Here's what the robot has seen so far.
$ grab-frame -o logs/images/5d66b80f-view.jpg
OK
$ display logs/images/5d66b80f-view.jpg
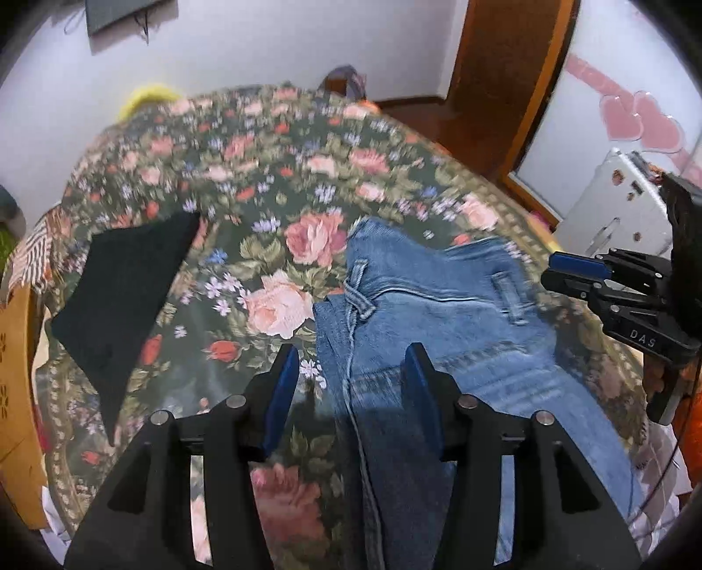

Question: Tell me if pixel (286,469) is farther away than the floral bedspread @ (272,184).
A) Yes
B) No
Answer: B

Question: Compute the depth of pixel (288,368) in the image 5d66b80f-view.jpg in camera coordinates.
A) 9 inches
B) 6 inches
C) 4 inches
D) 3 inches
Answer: C

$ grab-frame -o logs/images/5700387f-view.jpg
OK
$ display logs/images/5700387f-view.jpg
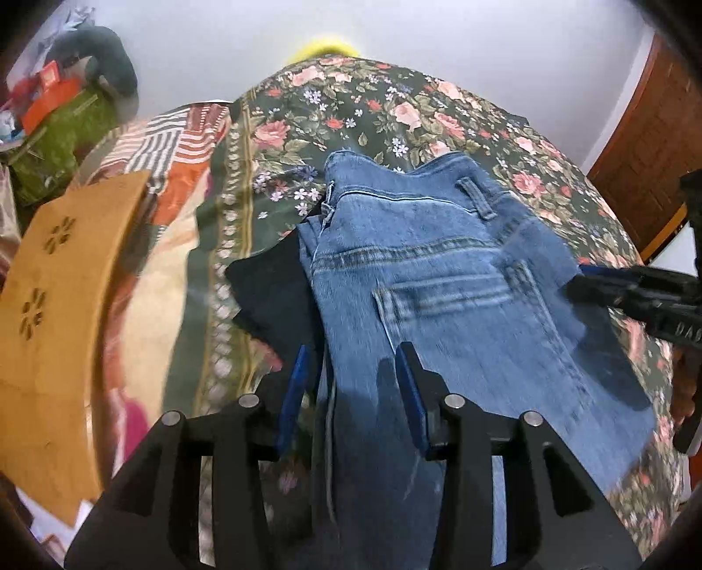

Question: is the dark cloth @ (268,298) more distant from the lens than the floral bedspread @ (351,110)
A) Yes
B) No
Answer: B

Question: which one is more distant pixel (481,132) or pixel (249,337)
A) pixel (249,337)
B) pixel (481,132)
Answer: B

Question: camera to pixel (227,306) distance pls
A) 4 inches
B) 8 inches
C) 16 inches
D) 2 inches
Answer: B

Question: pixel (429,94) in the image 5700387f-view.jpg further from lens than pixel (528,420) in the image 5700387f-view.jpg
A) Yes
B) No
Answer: A

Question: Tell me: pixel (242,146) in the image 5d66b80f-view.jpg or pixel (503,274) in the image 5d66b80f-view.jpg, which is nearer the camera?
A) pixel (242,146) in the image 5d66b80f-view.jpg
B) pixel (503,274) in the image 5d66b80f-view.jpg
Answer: B

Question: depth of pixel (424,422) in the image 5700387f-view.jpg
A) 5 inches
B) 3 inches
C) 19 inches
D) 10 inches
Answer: B

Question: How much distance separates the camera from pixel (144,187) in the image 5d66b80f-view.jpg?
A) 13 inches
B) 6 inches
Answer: A

